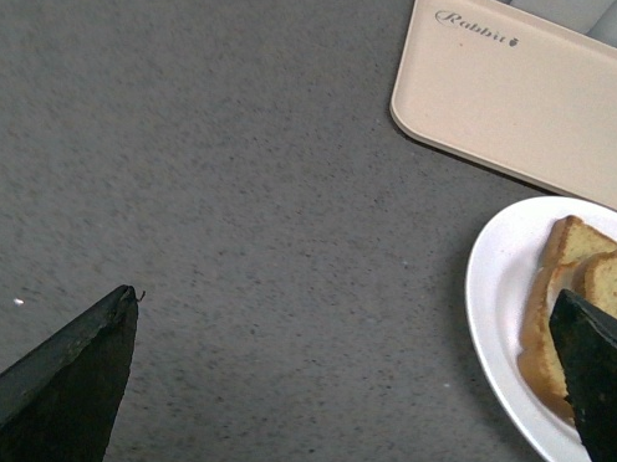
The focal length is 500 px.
### How far ahead along the tool axis is the plate at x=505, y=256 from the TCP? (in centimeters) Roughly is fine.
22 centimeters

### Please say if the plate at x=505, y=256 is on the left or right of the tool.
right

